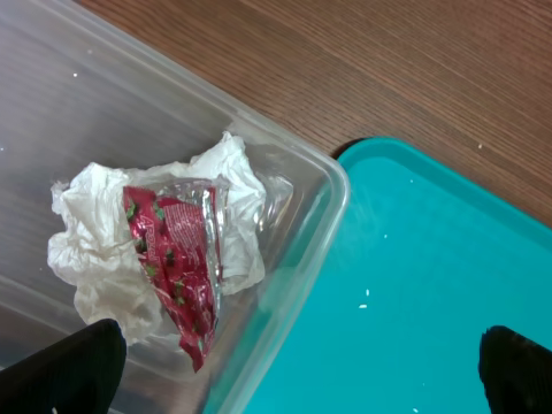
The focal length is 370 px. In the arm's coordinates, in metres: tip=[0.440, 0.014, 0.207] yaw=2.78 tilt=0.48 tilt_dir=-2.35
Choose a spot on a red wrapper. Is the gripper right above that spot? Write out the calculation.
Red wrapper: at (173, 216)
Spot straight below the gripper: (251, 249)
Gap right in the picture: about -0.051 m
Gap up in the picture: about 0.025 m
Picture right, in the arm's axes = (cos(yaw), sin(yaw)) = (cos(2.78), sin(2.78)) = (-0.935, 0.354)
Picture up, in the arm's axes = (-sin(yaw), cos(yaw)) = (-0.354, -0.935)
Move = gap right * picture right + gap up * picture up = -0.051 * (-0.935, 0.354) + 0.025 * (-0.354, -0.935) = (0.039, -0.041) m
Target = tip + move = (0.440, 0.014) + (0.039, -0.041) = (0.479, -0.027) m
Distance to move = sqrt(0.039^2 + (-0.041)^2) = 0.057 m
Lined up (within 0.02 m)? 0.057 >= 0.02, so no
